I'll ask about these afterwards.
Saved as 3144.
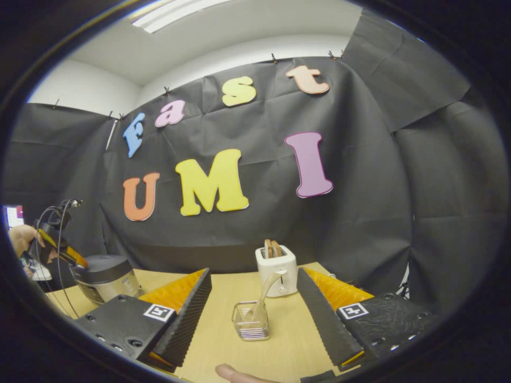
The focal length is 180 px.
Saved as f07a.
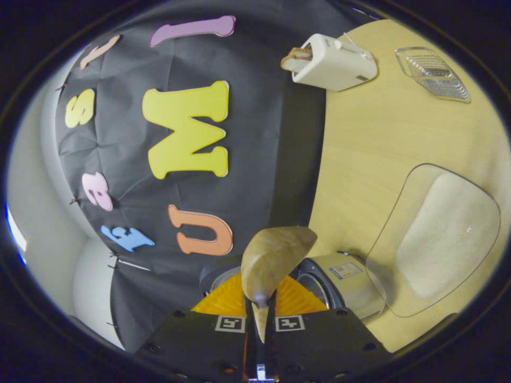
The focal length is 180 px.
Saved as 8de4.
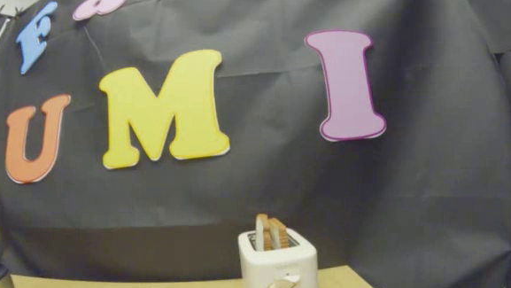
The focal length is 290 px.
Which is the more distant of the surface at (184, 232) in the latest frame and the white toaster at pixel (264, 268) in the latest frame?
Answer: That would be the surface at (184, 232) in the latest frame.
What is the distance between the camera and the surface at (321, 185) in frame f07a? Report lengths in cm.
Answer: Looks like 63.8 centimeters.
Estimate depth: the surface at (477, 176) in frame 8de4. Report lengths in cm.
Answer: I'd say 54.4 centimeters.
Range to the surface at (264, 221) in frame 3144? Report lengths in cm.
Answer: Depth: 71.1 centimeters.
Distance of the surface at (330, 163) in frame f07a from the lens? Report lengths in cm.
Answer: About 56.8 centimeters.
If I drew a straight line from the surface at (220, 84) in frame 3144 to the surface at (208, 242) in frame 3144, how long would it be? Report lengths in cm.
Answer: roughly 106.7 centimeters
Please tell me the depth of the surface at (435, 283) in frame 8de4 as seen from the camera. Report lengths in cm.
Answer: I'd estimate 50.3 centimeters.
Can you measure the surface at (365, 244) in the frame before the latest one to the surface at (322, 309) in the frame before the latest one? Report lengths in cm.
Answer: Straight line: 42.3 centimeters.
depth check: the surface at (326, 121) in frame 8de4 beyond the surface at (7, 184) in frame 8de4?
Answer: No.
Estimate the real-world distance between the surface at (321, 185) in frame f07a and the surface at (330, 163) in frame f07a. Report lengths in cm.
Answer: I get 11.2 centimeters.
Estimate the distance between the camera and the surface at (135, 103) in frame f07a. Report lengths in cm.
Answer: That's 42.3 centimeters.
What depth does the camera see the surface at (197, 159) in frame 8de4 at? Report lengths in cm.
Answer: About 66.8 centimeters.
